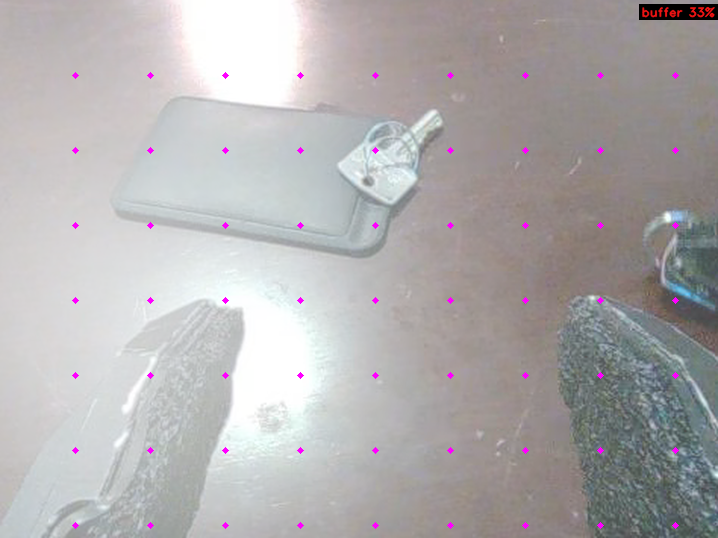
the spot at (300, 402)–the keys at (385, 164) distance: 0.095 m
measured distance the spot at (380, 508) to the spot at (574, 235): 0.114 m
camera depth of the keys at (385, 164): 0.233 m
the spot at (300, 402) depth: 0.188 m
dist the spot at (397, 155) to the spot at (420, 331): 0.073 m
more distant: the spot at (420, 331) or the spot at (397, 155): the spot at (397, 155)
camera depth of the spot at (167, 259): 0.219 m
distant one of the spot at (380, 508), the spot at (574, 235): the spot at (574, 235)
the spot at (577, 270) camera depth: 0.210 m
